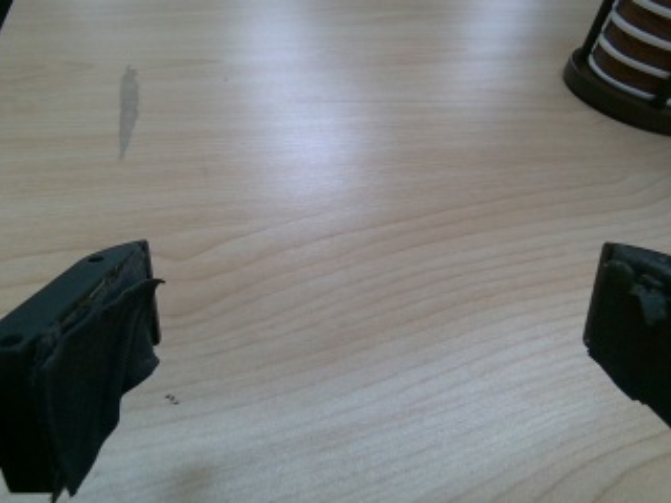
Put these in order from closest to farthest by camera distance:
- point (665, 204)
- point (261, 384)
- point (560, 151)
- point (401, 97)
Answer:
1. point (261, 384)
2. point (665, 204)
3. point (560, 151)
4. point (401, 97)

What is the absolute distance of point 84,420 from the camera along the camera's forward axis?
6.7 cm

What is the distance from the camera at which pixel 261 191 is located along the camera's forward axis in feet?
0.65

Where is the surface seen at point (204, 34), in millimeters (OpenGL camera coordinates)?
(-88, 146, -303)

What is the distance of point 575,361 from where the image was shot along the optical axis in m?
0.15

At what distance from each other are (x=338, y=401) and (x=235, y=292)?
52 millimetres

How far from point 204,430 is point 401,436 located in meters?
0.06

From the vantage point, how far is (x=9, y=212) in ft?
0.57

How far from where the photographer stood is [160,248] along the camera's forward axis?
0.17 m

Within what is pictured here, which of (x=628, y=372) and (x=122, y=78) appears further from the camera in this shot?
(x=122, y=78)

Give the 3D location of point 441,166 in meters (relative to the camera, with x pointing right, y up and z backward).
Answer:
(0.052, 0.042, -0.224)

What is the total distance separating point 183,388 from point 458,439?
0.08 m

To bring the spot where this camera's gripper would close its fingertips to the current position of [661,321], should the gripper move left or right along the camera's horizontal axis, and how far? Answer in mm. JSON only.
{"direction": "right", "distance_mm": 47}

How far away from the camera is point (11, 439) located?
0.06m

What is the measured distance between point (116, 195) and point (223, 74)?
0.12 meters

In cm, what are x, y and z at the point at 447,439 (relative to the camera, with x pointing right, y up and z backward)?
(3.2, -5.3, -13.0)

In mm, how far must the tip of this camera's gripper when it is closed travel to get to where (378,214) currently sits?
85

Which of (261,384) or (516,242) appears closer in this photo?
(261,384)

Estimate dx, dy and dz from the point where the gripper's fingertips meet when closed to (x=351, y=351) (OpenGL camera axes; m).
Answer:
(-0.002, -0.030, -0.035)

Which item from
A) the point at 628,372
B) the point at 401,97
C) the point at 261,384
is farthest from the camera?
the point at 401,97

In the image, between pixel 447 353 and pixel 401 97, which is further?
pixel 401 97

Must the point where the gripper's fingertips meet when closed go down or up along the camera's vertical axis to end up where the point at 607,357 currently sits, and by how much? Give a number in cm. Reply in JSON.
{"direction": "down", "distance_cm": 1.9}

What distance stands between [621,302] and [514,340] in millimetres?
76

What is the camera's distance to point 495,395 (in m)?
0.14

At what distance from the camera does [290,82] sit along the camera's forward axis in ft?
0.88

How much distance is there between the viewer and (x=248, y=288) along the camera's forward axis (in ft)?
0.53

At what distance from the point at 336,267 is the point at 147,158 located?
0.341ft
